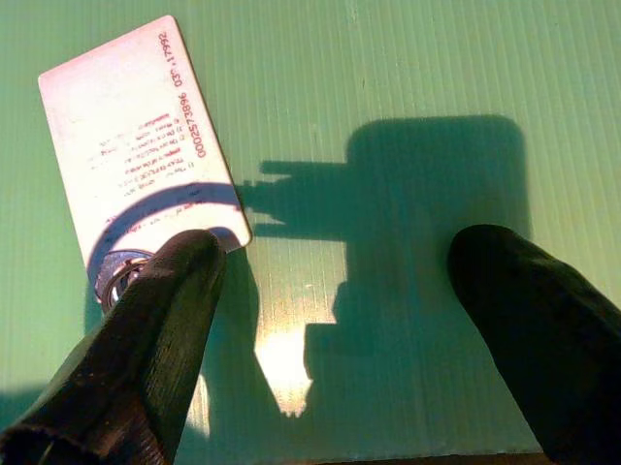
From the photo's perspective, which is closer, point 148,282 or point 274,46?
point 148,282

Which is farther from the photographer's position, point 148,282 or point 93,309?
point 93,309

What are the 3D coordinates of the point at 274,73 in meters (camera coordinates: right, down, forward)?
(-0.011, -0.047, 0.119)

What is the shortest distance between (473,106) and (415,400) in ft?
0.273

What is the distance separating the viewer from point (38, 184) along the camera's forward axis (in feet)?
0.405

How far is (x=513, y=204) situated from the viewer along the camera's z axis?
108 millimetres

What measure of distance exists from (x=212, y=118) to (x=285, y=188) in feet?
0.104

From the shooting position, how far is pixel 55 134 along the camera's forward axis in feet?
0.409

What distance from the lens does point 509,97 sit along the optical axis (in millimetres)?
112

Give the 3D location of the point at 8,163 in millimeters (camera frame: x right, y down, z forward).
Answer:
(-98, -21, 126)

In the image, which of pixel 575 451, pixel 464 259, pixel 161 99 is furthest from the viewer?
pixel 161 99

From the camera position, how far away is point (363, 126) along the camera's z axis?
0.116m

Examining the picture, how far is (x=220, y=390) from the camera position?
11.0 cm

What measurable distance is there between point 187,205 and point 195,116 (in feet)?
0.091

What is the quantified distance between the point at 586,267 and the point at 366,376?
64mm

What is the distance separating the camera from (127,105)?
12.2 centimetres

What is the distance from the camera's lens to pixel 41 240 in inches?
4.77

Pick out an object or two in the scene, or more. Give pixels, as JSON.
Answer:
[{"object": "metal key ring", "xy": [117, 276]}]
